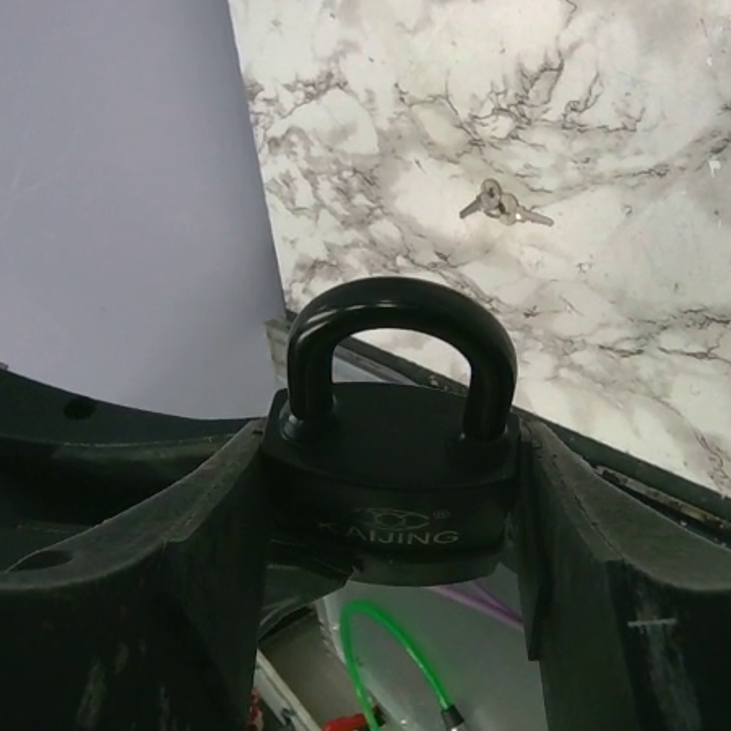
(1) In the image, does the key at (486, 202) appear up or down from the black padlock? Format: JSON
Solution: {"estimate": "up"}
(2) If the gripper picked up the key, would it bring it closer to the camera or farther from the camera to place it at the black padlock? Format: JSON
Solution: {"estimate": "closer"}
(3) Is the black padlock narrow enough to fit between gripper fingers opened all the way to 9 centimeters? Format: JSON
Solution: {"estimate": true}
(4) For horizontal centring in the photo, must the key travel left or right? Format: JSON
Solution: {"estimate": "left"}
